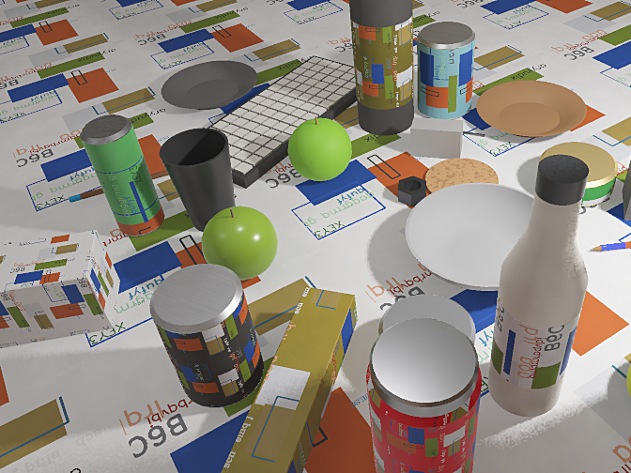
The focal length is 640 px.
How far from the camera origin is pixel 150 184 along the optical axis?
71.8 cm

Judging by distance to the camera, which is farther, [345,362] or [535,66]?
[535,66]

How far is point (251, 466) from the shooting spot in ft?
1.550

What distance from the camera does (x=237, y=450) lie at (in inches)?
19.06

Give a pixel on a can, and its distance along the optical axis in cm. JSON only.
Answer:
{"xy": [445, 69], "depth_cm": 79.7}

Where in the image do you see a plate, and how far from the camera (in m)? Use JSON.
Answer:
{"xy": [209, 84], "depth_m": 0.988}

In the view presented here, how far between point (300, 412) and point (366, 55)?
0.456 m

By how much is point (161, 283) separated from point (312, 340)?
0.135 m

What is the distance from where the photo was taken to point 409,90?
0.813 metres

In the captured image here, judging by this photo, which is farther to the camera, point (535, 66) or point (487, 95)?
point (535, 66)

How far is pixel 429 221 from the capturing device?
0.678m

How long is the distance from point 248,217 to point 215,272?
0.123 meters

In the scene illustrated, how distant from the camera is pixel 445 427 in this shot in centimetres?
39.4

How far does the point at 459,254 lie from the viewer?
65.6cm

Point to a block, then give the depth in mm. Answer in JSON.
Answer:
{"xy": [436, 138], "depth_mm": 772}

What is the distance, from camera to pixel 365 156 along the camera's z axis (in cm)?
81.1

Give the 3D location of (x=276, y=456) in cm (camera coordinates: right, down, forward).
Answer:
(-2.9, 16.4, 47.6)

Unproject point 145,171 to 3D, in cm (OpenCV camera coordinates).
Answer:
(-18.5, -7.1, 70.4)

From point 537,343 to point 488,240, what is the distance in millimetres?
229
